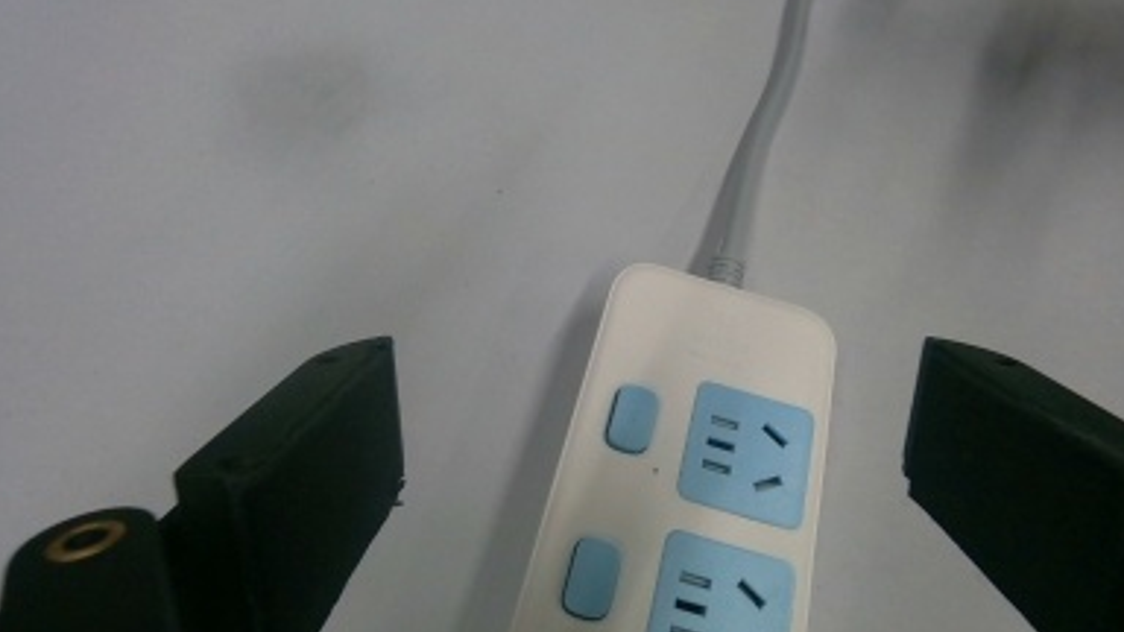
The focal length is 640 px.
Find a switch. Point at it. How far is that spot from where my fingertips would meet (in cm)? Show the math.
Where the fingertips would meet: pixel (651, 370), depth ~ 11.4 cm
Switch: pixel (633, 419), depth ~ 17.3 cm
Forward = object depth - fingertip depth = 17.3 - 11.4 = 5.9 cm
Right of the fingertips ~ 0.0 cm
Down from the fingertips ~ 1.7 cm
Straight-line distance = sqrt(forward**2 + right**2 + down**2) = sqrt(5.9**2 + 0.0**2 + 1.7**2) = 6.1 cm
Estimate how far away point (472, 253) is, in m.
0.224
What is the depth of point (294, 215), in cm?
22.2
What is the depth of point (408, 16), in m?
0.267
